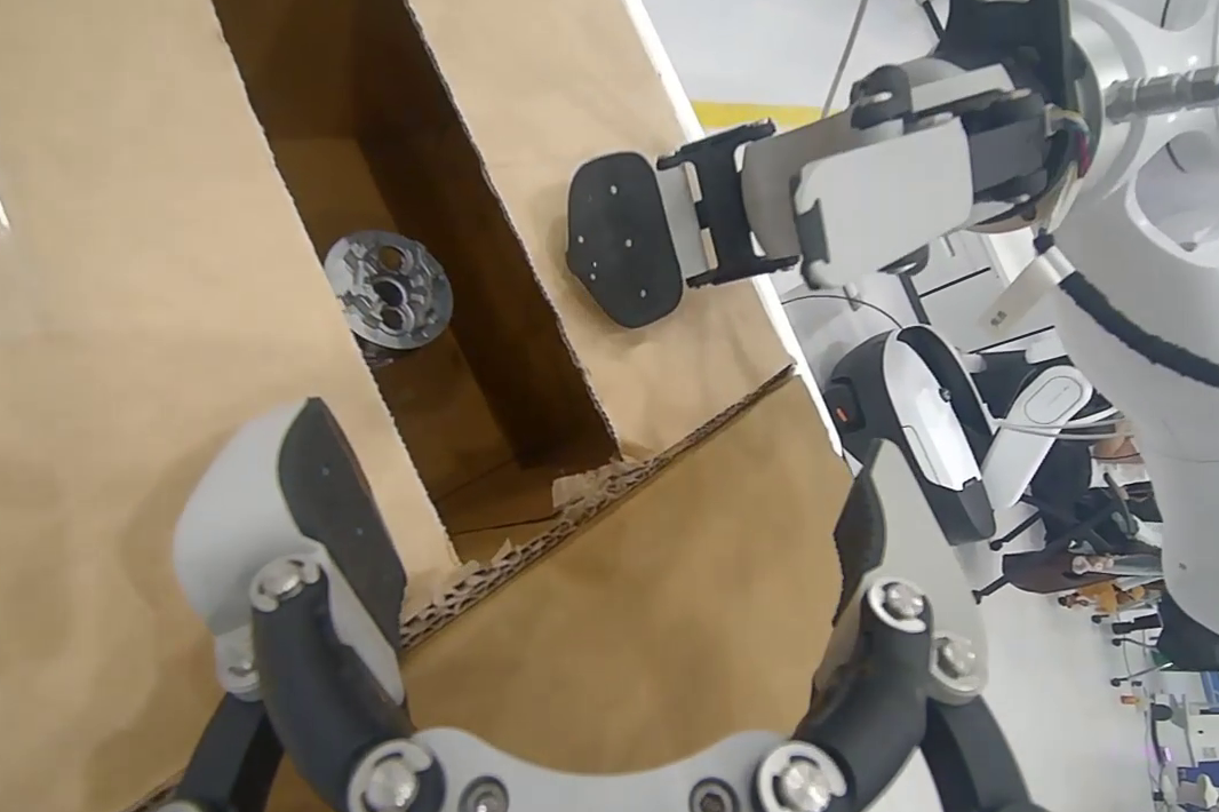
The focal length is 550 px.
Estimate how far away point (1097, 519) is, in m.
1.891
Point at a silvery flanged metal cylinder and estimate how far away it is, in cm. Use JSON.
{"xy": [396, 295], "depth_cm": 25.2}
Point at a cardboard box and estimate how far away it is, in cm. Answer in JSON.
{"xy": [253, 48], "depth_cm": 22.6}
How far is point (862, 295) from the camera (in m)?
2.318
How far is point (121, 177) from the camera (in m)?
0.107
